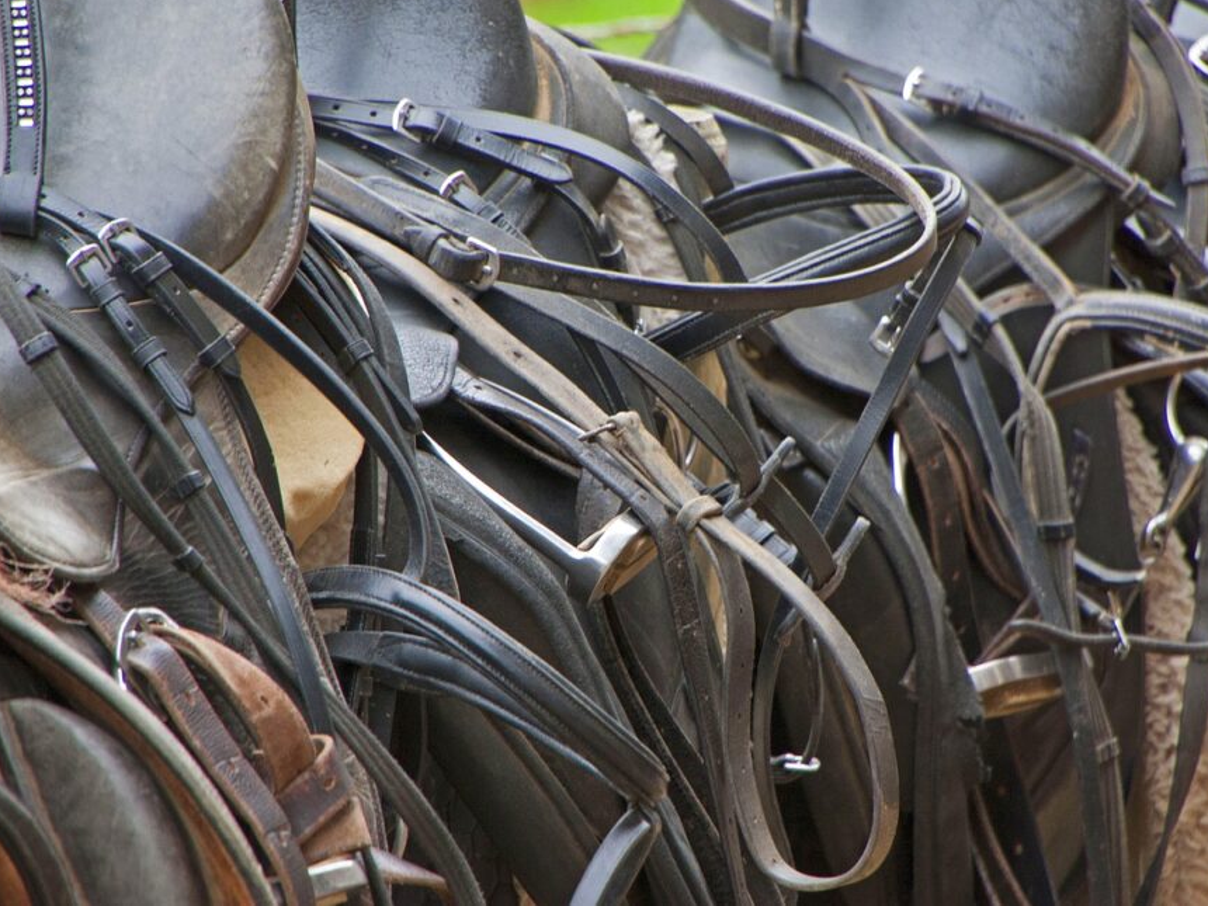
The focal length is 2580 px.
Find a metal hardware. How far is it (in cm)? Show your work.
Location: (579, 561)
Edges: (422, 437), (637, 572)
Apparent span = √((637 - 422)² + (572 - 437)²) = 254 px
Actual span ≈ 13.5 cm
Depth = focal length · actual span / apparent span = 2580 · 13.5 / 254 = 137.1 cm
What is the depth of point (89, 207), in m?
1.291
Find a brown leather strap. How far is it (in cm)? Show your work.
Location: (283, 747)
Edges: (165, 624), (358, 849)
Apparent span = √((358 - 165)² + (849 - 624)²) = 296 px
Actual span ≈ 13.8 cm
Depth = focal length · actual span / apparent span = 2580 · 13.8 / 296 = 120.3 cm
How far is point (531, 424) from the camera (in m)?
1.412
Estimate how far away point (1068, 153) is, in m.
1.963
